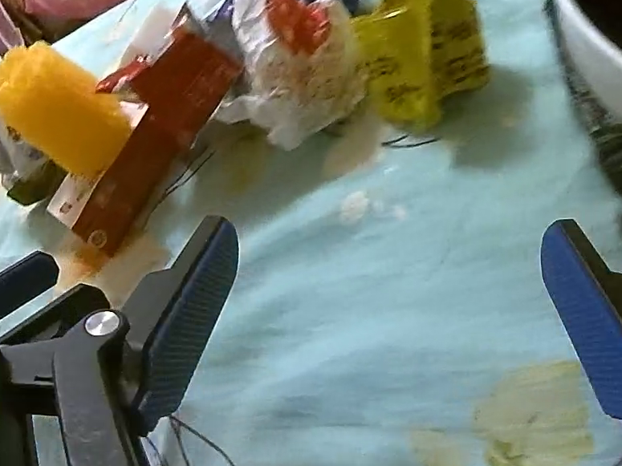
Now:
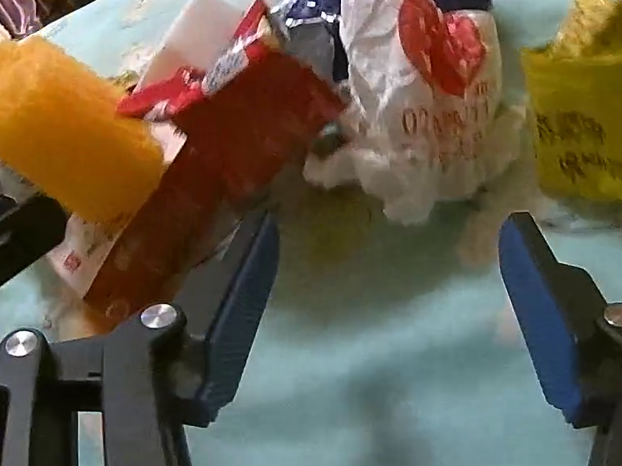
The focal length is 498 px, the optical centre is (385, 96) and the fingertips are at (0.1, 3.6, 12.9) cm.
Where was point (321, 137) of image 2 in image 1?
[228, 92]
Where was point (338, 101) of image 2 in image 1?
[235, 65]
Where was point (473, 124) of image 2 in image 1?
[324, 73]
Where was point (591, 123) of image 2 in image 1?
[394, 63]
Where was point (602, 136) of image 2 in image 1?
[402, 70]
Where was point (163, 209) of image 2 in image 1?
[131, 161]
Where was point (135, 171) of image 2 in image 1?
[110, 134]
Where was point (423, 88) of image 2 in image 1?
[282, 50]
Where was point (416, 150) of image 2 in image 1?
[279, 89]
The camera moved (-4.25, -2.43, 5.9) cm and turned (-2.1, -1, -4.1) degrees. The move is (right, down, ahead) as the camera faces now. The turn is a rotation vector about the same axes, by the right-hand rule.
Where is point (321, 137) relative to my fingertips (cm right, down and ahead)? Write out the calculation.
In image 1: (228, 92)
Lens distortion: too large to triangulate
Estimated depth ~ 13.3 cm
Right of the camera = (x - centre x) * depth / focal length = (321 - 385) * 13.3 / 498 = -1.7 cm
Down from the camera = (y - centre y) * depth / focal length = (137 - 96) * 13.3 / 498 = 1.1 cm
From the fingertips = (right, down, depth) - fingertips = (-1.7, 1.1, 13.3) - (0.1, 3.6, 12.9) = (-1.8, -2.5, 0.4) cm
Between the fingers? no
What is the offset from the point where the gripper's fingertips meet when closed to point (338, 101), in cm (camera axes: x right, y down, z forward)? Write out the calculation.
In image 1: (235, 65)
Lens distortion: too large to triangulate
Estimated depth ~ 12.6 cm
Right of the camera = (x - centre x) * depth / focal length = (338 - 385) * 12.6 / 498 = -1.2 cm
Down from the camera = (y - centre y) * depth / focal length = (101 - 96) * 12.6 / 498 = 0.1 cm
From the fingertips = (right, down, depth) - fingertips = (-1.2, 0.1, 12.6) - (0.1, 3.6, 12.9) = (-1.3, -3.5, -0.3) cm
Between the fingers? no
